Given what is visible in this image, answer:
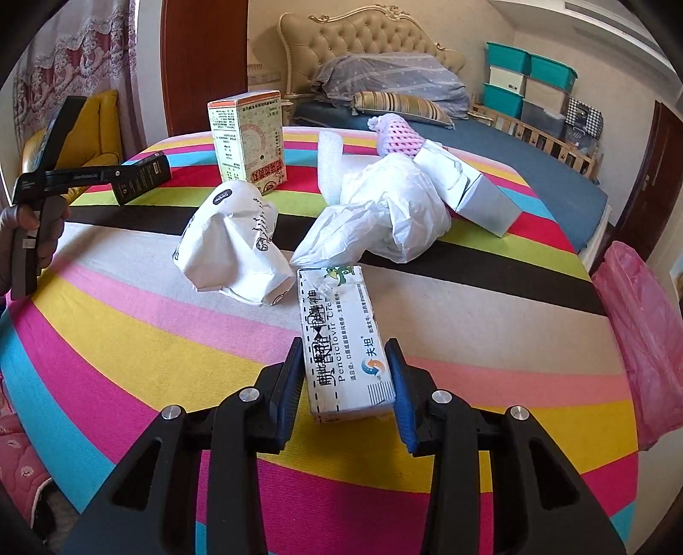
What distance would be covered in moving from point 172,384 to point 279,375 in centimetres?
7.2

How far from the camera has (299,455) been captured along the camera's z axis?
0.093m

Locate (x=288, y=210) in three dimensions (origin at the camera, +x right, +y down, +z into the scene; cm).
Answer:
(-4.9, -6.2, 22.1)

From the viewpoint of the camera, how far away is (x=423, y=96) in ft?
4.936

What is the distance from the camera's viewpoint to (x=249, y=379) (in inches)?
4.56

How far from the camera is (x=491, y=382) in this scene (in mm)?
119

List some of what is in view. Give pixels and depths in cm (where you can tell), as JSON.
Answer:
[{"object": "striped desk", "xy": [128, 342], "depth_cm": 12.0}, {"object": "pink bag", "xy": [640, 342]}, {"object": "white plastic bag", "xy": [393, 214], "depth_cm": 14.3}, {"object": "crumpled white paper bag", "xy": [231, 243], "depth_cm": 12.8}, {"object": "white medicine carton", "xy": [340, 337], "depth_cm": 10.8}]

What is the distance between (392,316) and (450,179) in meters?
0.105

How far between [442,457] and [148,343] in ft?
0.518

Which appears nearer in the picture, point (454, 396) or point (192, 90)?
point (454, 396)

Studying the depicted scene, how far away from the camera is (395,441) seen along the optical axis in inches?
3.91

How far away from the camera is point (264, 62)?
135.8 centimetres

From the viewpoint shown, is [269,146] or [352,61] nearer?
[269,146]

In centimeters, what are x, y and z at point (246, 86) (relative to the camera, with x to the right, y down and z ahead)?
(-31.0, -61.6, 62.1)

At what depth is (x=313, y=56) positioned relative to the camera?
1415 mm

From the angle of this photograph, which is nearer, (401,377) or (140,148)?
(401,377)

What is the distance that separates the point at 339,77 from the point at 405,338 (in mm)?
1791

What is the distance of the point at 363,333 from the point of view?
10.9 centimetres
